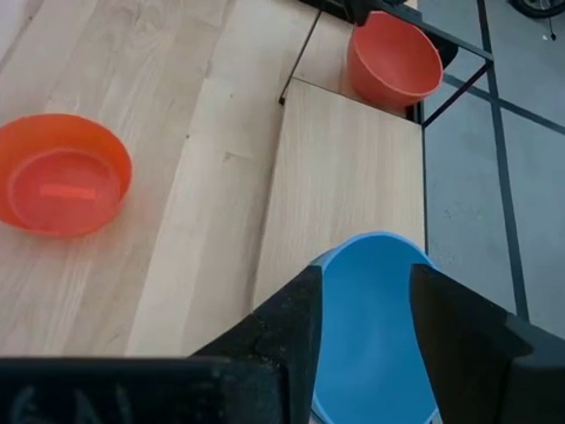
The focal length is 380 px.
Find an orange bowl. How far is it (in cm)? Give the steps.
Position in the image: (52, 166)
Endpoints: (31, 231), (70, 114)
Size in pixels = √((70 - 31)² + (231 - 114)²) = 123 px
True size ≈ 11.4 cm
Depth = focal length × true size / size in pixels = 380 × 11.4 / 123 = 35.2 cm
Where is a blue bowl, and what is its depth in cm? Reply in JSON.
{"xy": [371, 377], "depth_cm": 32.9}
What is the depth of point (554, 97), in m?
2.457
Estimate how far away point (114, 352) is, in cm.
33.8
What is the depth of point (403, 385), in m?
0.315
